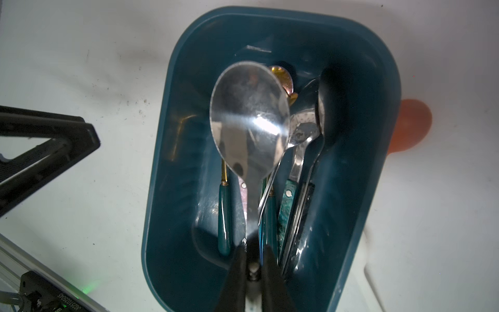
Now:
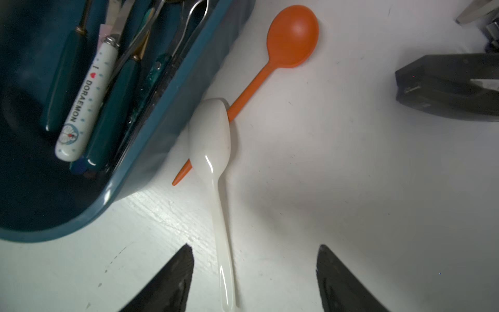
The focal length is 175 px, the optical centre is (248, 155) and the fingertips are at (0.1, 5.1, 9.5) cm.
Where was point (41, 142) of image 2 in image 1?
[225, 264]
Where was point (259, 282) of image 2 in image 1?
out of view
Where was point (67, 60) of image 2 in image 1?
[223, 206]
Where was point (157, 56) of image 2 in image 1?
[284, 185]
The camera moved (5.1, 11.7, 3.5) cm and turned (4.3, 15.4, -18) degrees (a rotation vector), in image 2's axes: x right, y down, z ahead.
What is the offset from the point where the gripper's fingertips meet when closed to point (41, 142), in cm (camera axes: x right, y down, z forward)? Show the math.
In image 1: (225, 264)
Lens distortion: small, but non-square pixels can throw off triangulation
Depth by eye ≈ 13.4 cm
Right of the camera = (x − centre x) × depth ÷ focal length = (41 − 248) × 13.4 ÷ 175 = -15.9 cm
Down from the camera = (y − centre y) × depth ÷ focal length = (142 − 155) × 13.4 ÷ 175 = -1.0 cm
From the fingertips = (right, down, depth) − fingertips = (-15.9, -1.0, 13.4) − (0.1, 5.1, 9.5) = (-16.0, -6.1, 3.9) cm
Between the fingers? no
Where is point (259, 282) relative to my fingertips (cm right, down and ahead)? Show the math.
In image 1: out of view, so can't triangulate
Depth by eye ≈ 15.5 cm
Right of the camera ≈ 1.0 cm
Down from the camera ≈ 10.5 cm
From the fingertips = (right, down, depth) − fingertips = (1.0, 10.5, 15.5) − (0.1, 5.1, 9.5) = (0.9, 5.4, 6.0) cm
Between the fingers? no
